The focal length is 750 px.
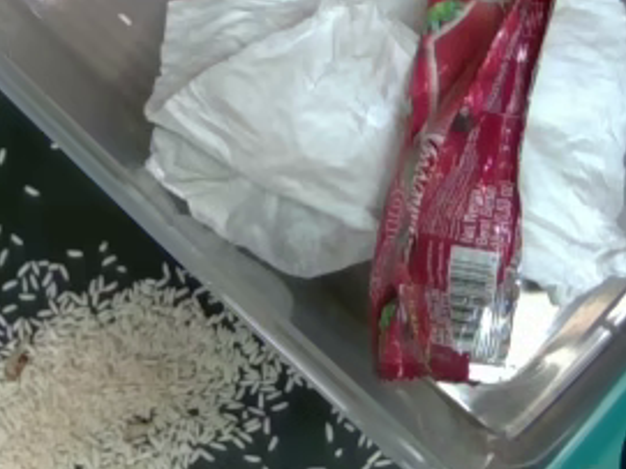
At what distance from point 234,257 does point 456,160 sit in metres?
0.074

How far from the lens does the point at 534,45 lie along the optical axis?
0.227m

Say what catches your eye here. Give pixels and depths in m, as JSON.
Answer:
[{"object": "red wrapper", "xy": [451, 202], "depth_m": 0.241}, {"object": "crumpled white napkin", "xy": [266, 109], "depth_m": 0.234}]

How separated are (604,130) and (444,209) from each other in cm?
7.2

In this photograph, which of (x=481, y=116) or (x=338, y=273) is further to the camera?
(x=338, y=273)

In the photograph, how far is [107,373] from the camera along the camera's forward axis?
0.299 m

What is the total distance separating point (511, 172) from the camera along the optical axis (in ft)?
0.802

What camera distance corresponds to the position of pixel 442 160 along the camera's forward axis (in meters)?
0.229

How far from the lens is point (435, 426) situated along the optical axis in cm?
25.6

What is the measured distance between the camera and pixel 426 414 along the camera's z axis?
251mm

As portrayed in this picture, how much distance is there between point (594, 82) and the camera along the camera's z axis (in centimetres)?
26.6

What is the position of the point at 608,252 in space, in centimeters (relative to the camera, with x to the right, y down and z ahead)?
(9.8, 0.6, 25.7)

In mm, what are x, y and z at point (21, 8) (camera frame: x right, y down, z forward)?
(-121, -94, 298)

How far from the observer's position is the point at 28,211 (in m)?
0.302

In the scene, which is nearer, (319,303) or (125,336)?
(319,303)

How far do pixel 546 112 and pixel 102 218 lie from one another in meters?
0.174

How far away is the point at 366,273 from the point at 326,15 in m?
0.086

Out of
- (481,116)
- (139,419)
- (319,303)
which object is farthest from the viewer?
(139,419)
